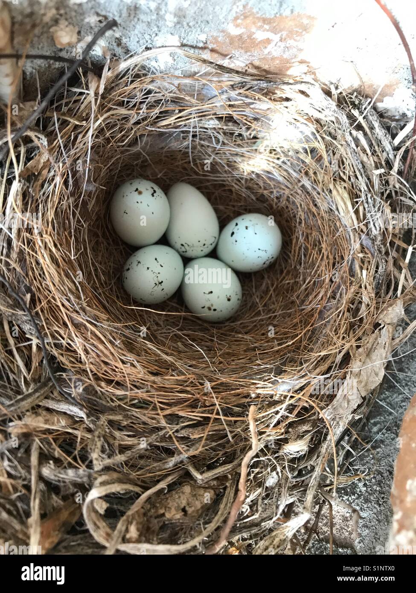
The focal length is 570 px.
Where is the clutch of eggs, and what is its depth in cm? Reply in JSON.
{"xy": [191, 242], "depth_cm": 14.3}
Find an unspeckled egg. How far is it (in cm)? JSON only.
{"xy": [191, 222], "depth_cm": 14.0}
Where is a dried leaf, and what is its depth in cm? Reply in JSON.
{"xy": [367, 364], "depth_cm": 12.5}
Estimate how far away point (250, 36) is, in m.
0.119
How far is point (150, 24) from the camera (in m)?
0.115
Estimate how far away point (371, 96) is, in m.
0.131
